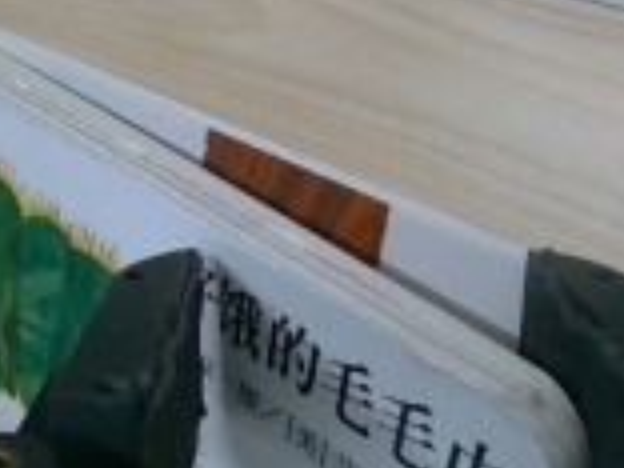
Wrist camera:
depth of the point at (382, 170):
0.230 m
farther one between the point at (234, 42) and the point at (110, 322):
The point at (234, 42)
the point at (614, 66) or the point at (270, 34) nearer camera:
The point at (614, 66)
